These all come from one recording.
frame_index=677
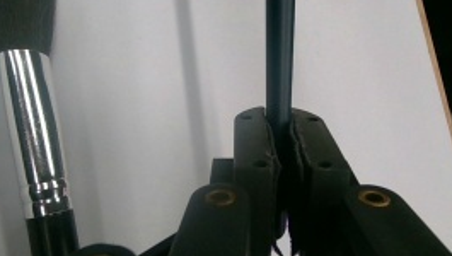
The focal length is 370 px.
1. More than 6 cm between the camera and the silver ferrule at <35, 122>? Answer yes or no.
Yes.
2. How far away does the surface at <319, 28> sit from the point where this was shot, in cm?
~24.2 cm.
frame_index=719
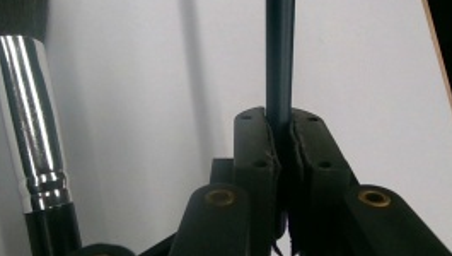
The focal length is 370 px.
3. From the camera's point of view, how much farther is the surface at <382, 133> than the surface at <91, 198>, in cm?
~14.2 cm.
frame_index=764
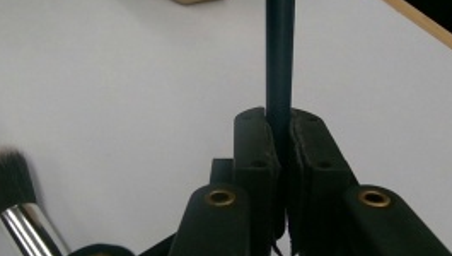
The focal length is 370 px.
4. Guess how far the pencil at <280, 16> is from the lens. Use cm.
~7.9 cm.
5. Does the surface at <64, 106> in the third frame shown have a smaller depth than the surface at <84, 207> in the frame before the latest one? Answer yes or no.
No.
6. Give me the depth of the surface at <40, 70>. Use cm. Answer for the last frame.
~20.4 cm.
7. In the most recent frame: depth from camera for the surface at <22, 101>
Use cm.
~18.8 cm.
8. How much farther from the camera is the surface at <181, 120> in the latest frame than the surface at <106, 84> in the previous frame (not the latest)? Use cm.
7.9 cm.
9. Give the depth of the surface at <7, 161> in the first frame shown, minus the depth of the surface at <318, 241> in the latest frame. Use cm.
3.8 cm.
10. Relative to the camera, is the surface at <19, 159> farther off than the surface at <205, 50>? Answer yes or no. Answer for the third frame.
No.
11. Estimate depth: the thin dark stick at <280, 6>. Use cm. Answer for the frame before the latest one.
~8.0 cm.
